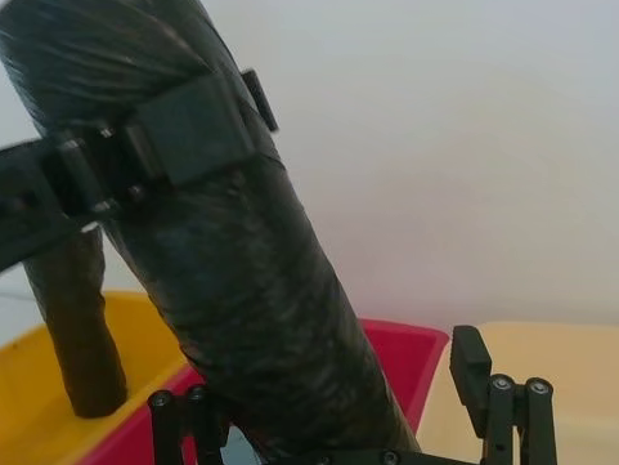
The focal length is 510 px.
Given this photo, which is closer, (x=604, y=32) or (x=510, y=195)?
(x=604, y=32)

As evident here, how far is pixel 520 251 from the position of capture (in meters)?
0.424

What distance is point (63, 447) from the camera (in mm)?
408

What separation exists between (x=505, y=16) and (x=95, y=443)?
404 millimetres

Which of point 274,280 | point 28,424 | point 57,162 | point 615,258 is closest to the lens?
point 57,162

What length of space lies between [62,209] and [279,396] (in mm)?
78

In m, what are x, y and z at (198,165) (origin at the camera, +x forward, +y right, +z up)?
(0.115, -0.025, 0.015)

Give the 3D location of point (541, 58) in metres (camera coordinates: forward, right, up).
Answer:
(0.371, 0.173, 0.130)

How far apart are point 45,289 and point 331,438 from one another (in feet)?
1.072

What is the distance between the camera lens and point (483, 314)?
45.5cm

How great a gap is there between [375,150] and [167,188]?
341mm

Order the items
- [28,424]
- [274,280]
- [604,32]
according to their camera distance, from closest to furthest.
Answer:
1. [274,280]
2. [604,32]
3. [28,424]

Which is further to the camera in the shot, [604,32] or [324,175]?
[324,175]

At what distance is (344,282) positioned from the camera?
50.1 cm

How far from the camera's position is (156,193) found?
0.123 meters

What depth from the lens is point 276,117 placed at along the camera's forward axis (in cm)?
46.9

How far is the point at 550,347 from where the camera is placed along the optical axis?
14.66 inches

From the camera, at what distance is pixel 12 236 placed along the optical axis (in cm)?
10.0

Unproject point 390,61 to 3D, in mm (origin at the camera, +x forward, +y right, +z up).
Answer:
(413, 67, 140)

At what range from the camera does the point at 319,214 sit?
48.5 cm

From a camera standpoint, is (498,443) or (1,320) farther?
(1,320)

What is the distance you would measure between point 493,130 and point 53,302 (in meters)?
0.372

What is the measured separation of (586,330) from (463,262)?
115mm
